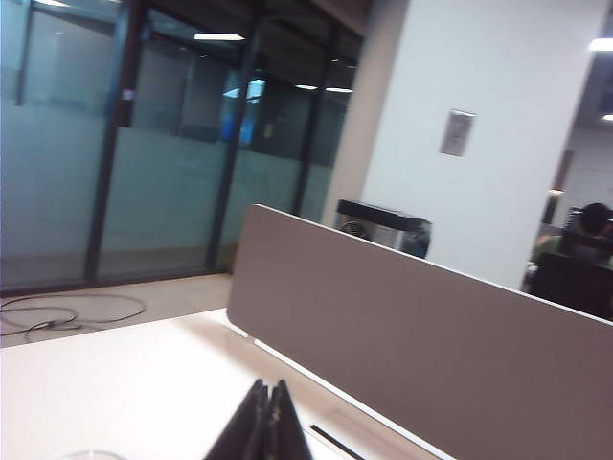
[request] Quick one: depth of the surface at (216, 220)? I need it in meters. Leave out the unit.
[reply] 3.679
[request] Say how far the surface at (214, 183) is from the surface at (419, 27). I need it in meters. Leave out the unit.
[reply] 2.140
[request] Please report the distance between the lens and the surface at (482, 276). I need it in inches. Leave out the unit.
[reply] 81.1
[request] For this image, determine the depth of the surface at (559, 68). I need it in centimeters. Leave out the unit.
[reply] 188.6
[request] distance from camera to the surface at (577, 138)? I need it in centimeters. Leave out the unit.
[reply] 425.6
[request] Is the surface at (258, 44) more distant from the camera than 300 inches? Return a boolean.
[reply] False
